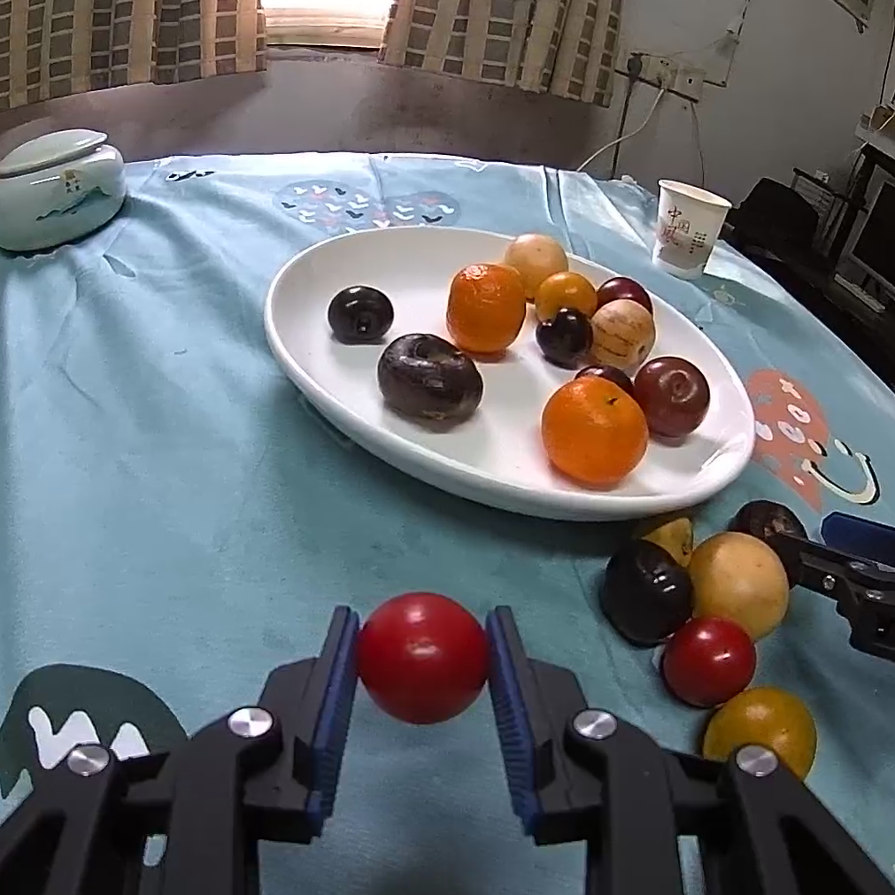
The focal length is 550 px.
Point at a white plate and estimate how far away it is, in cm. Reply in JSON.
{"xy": [392, 253], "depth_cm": 32.3}
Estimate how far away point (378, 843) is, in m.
0.124
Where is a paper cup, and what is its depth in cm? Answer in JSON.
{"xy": [692, 213], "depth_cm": 40.0}
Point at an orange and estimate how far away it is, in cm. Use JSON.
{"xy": [594, 426], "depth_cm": 20.3}
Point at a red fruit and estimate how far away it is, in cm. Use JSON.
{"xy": [421, 653], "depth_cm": 10.8}
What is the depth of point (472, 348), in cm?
27.2
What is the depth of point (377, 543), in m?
0.196
